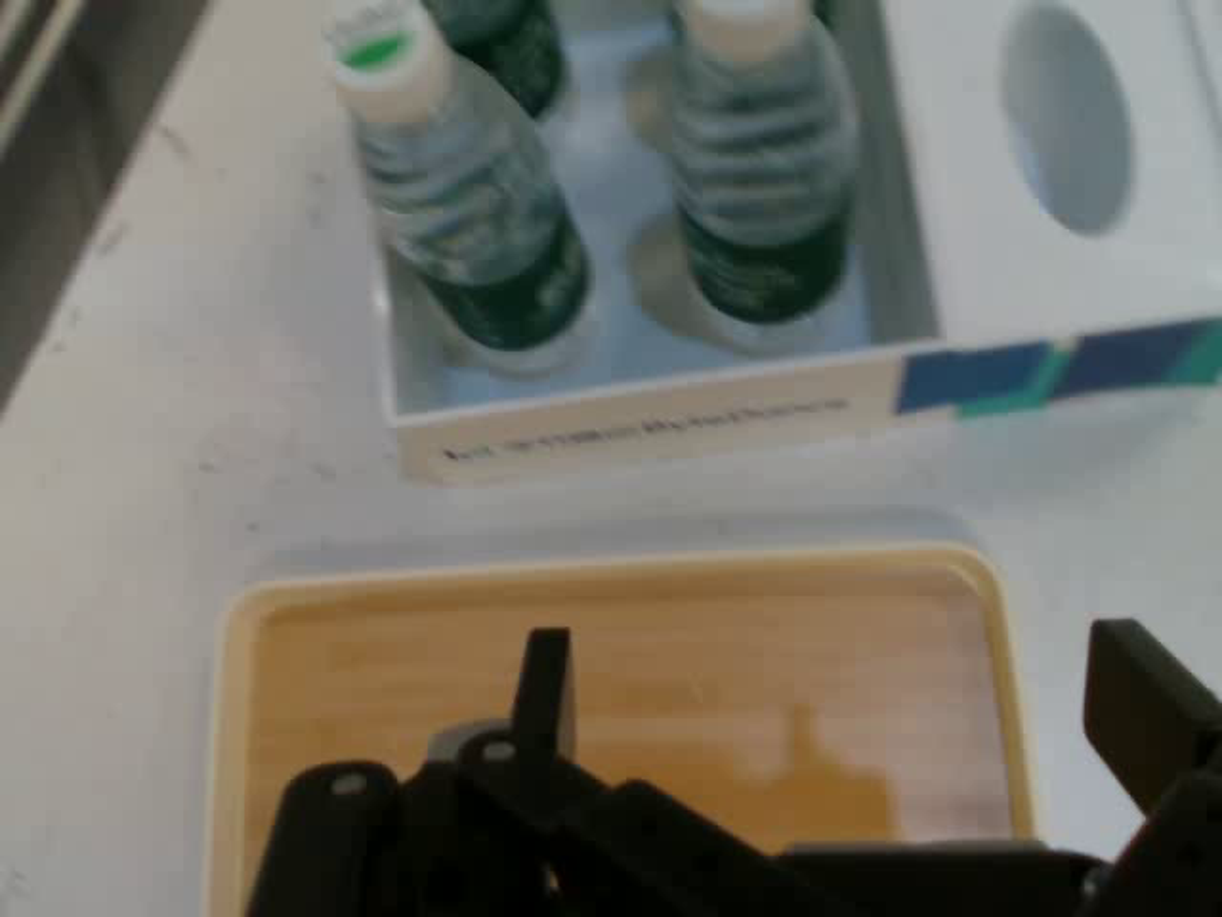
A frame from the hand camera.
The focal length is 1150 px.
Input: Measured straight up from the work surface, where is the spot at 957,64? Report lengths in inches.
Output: roughly 3.0in
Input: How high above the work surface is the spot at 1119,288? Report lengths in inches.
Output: roughly 2.8in
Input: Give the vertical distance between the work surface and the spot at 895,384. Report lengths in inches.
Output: roughly 1.8in
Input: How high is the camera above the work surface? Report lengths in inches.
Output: roughly 17.5in
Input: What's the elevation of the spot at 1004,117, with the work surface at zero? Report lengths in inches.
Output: roughly 2.4in
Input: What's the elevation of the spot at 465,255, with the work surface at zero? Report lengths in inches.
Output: roughly 4.4in
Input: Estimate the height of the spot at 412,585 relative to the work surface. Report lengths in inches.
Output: roughly 0.0in
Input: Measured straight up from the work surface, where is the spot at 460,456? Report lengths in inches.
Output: roughly 1.5in
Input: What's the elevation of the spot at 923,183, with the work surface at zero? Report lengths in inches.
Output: roughly 3.0in
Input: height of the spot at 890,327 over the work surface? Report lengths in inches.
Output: roughly 0.7in
